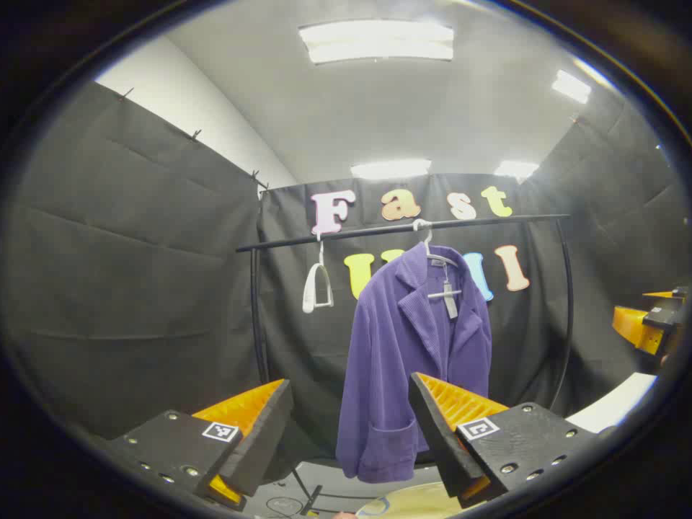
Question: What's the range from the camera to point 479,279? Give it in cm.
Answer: 92.6cm

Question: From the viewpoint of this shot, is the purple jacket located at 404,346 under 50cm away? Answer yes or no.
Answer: yes

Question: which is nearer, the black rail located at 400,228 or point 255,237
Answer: the black rail located at 400,228

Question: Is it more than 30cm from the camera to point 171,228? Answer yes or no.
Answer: yes

